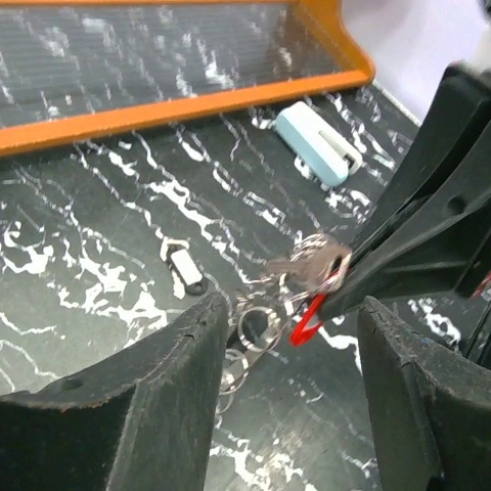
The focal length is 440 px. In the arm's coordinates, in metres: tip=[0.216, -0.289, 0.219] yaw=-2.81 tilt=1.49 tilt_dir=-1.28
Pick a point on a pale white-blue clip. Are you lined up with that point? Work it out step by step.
Pale white-blue clip: at (328, 153)
Where the gripper would land, going straight down: (167, 431)
Error right in the image ≈ 0.122 m
Error up in the image ≈ 0.296 m
Image right, in the arm's axes = (cos(yaw), sin(yaw)) = (cos(-2.81), sin(-2.81)) = (-0.946, -0.326)
Image up, in the arm's axes = (-sin(yaw), cos(yaw)) = (0.326, -0.946)
Move = error right × image right + error up × image up = 0.122 × (-0.946, -0.326) + 0.296 × (0.326, -0.946) = (-0.019, -0.320) m
Target = tip + move = (0.216, -0.289) + (-0.019, -0.320) = (0.197, -0.609) m
Distance to move = √((-0.019)² + (-0.320)²) = 0.321 m
Lined up (within 0.02 m)? 0.321 ≥ 0.02, so no
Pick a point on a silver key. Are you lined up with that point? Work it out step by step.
Silver key: at (316, 268)
Where the gripper would land, going straight down: (167, 431)
Error right in the image ≈ 0.029 m
Error up in the image ≈ 0.041 m
Image right, in the arm's axes = (cos(yaw), sin(yaw)) = (cos(-2.81), sin(-2.81)) = (-0.946, -0.326)
Image up, in the arm's axes = (-sin(yaw), cos(yaw)) = (0.326, -0.946)
Move = error right × image right + error up × image up = 0.029 × (-0.946, -0.326) + 0.041 × (0.326, -0.946) = (-0.014, -0.048) m
Target = tip + move = (0.216, -0.289) + (-0.014, -0.048) = (0.202, -0.337) m
Distance to move = √((-0.014)² + (-0.048)²) = 0.050 m
Lined up (within 0.02 m)? 0.050 ≥ 0.02, so no
